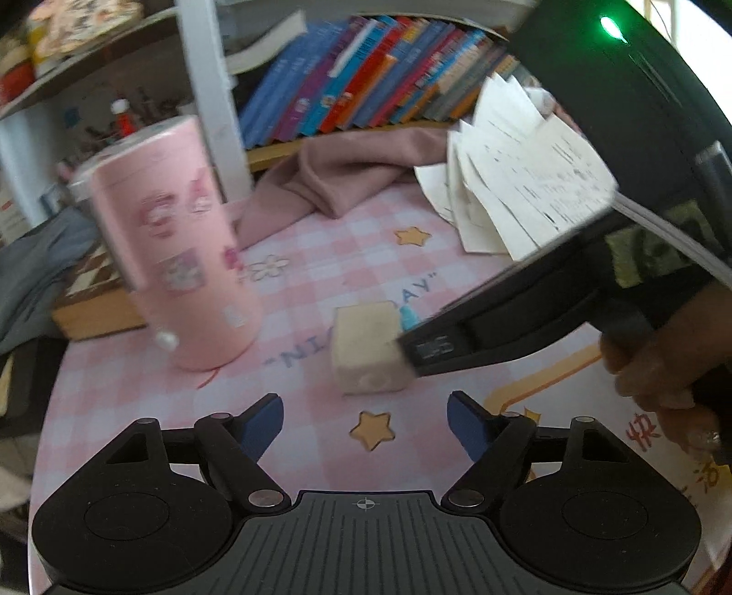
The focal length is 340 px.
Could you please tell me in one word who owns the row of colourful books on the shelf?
Unknown
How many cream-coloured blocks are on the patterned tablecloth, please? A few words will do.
Just one block
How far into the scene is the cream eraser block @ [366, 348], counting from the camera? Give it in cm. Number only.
20.1
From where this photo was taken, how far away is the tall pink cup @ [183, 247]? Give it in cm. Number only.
16.7
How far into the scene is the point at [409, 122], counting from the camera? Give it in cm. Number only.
50.8
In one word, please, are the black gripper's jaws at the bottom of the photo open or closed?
Open
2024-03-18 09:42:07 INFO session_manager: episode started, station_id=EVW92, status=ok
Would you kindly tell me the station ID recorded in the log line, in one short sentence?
The station ID is EVW92.
